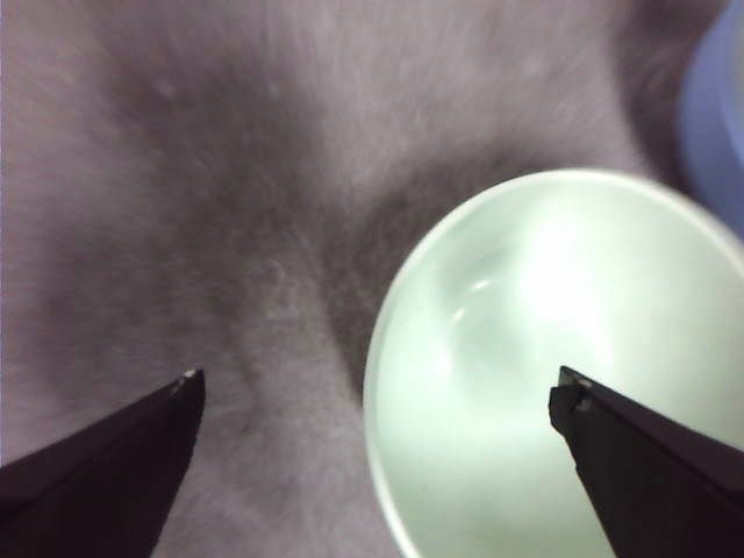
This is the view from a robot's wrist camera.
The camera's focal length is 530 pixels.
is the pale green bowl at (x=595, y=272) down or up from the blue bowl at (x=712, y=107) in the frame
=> down
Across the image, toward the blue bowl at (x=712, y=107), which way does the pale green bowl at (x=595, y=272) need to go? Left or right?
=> right
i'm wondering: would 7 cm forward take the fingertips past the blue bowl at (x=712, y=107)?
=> no
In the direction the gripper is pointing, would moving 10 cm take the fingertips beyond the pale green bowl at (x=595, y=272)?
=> yes
